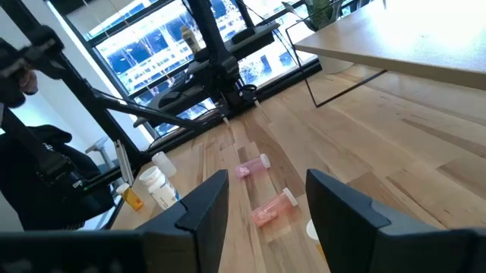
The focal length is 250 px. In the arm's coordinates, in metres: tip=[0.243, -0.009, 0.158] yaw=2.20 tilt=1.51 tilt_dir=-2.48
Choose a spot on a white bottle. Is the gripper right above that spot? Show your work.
White bottle: pixel (154, 180)
Spot straight below the gripper: below the picture
Offset right in the picture ≈ -0.246 m
Offset up in the picture ≈ 0.278 m
Picture right, in the arm's axes = (cos(yaw), sin(yaw)) = (cos(2.20), sin(2.20)) = (-0.589, 0.808)
Picture up, in the arm's axes = (-sin(yaw), cos(yaw)) = (-0.808, -0.589)
Move = offset right × picture right + offset up × picture up = -0.246 × (-0.589, 0.808) + 0.278 × (-0.808, -0.589) = (-0.080, -0.363) m
Goal = tip + move = (0.243, -0.009) + (-0.080, -0.363) = (0.163, -0.372) m
Length of the move = √((-0.080)² + (-0.363)²) = 0.372 m
Lined up (within 0.02 m)? 0.372 ≥ 0.02, so no
